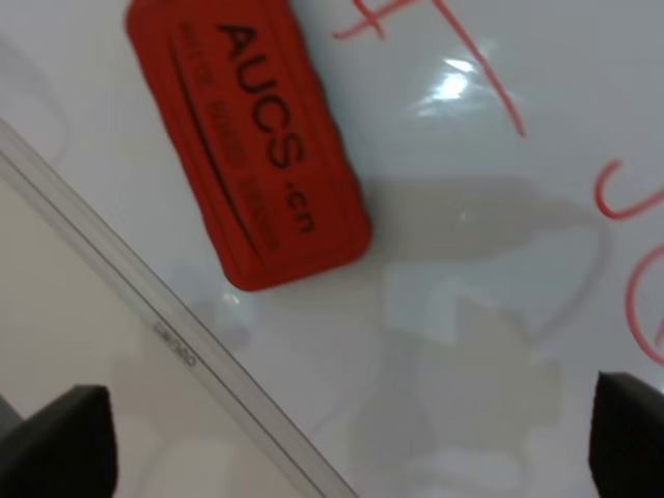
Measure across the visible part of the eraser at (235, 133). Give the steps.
Physical span ~ 5.7 cm
Opposite edges: (179, 155), (325, 99)
Span in pixels = sqrt((325 - 179)**2 + (155 - 99)**2) = 156 px
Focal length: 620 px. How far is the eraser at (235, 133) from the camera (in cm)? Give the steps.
Distance = focal length * physical span / span in pixels = 620 * 5.7 / 156 = 22.7 cm
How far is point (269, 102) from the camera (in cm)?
22.1
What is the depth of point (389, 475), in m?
0.262
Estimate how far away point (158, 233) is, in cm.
25.5
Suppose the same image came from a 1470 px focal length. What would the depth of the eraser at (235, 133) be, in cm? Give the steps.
Distance = focal length * physical span / span in pixels = 1470 * 5.7 / 156 = 53.7 cm
